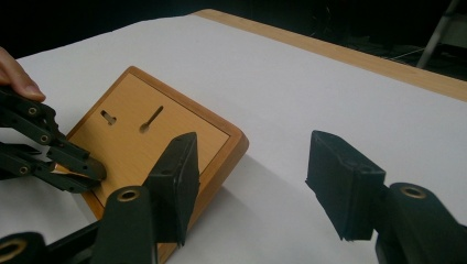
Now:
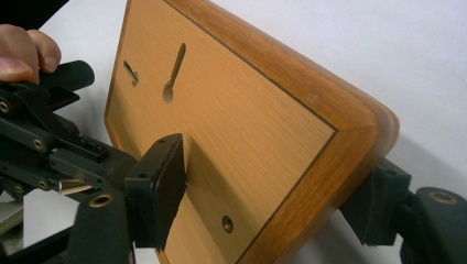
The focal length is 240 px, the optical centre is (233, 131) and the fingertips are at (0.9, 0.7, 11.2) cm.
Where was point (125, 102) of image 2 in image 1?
[94, 134]
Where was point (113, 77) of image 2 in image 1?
[84, 119]
